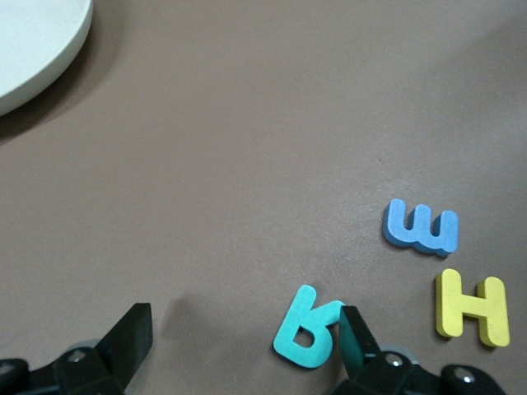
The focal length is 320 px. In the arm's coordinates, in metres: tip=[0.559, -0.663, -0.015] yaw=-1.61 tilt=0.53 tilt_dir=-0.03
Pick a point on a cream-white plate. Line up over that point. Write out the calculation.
Cream-white plate: at (43, 32)
Spot straight below the gripper: (246, 321)
Error right in the picture ≈ -0.154 m
Error up in the picture ≈ 0.208 m
Picture right, in the arm's axes = (cos(yaw), sin(yaw)) = (cos(-1.61), sin(-1.61)) = (-0.039, -0.999)
Picture up, in the arm's axes = (-sin(yaw), cos(yaw)) = (0.999, -0.039)
Move = error right × picture right + error up × picture up = -0.154 × (-0.039, -0.999) + 0.208 × (0.999, -0.039) = (0.214, 0.146) m
Target = tip + move = (0.559, -0.663) + (0.214, 0.146) = (0.773, -0.517) m
Distance to move = √(0.214² + 0.146²) = 0.259 m
Lined up before the move (within 0.02 m)? 0.259 ≥ 0.02, so no
